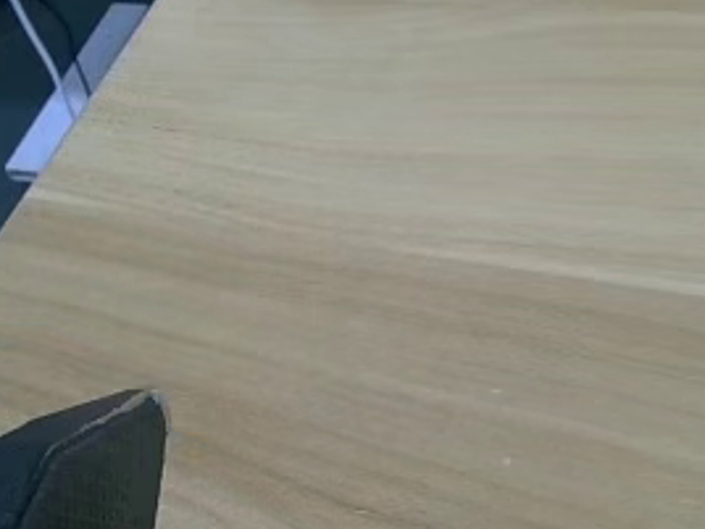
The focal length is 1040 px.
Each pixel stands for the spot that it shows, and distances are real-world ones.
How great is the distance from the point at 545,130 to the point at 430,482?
0.290 ft

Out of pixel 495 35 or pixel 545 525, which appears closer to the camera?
pixel 545 525

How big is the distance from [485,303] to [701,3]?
0.097 m

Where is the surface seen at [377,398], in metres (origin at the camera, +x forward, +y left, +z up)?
(0.194, -0.005, -0.025)

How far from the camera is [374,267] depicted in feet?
0.707

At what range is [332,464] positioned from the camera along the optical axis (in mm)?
187

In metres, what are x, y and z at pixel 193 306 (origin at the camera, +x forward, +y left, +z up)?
(0.224, 0.034, -0.009)

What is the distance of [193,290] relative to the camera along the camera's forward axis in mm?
227

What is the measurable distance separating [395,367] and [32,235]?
10.6 cm

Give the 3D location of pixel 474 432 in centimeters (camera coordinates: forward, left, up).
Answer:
(18.3, -2.2, -3.0)

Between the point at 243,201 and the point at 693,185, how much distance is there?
10.0 centimetres

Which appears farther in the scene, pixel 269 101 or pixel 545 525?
pixel 269 101

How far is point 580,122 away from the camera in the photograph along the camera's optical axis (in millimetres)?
226

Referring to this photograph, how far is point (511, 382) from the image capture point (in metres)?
0.187

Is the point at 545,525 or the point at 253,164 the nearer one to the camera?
the point at 545,525

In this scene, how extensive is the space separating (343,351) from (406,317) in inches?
0.56

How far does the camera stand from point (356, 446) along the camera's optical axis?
18.8 centimetres

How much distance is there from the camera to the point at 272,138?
252 millimetres

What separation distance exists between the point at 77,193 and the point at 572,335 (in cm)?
13.2

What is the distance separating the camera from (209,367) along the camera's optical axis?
21.1 cm

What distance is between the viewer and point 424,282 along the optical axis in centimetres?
20.9
